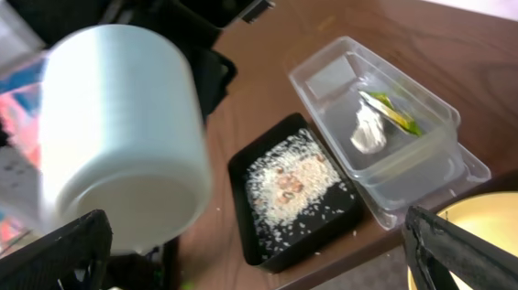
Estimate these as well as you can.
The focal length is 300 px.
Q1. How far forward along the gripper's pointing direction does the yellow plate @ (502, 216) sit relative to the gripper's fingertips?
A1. I'd say 6.4 inches.

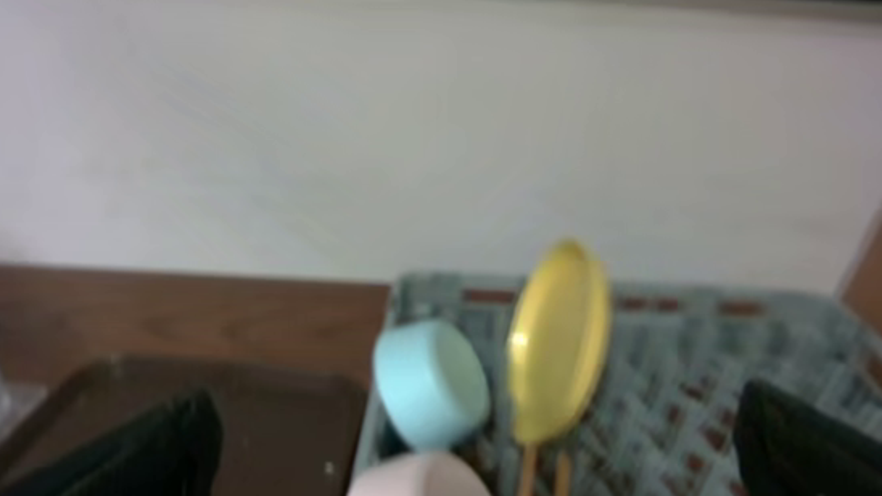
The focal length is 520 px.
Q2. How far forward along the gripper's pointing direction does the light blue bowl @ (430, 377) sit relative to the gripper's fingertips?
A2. I'd say 10.1 inches.

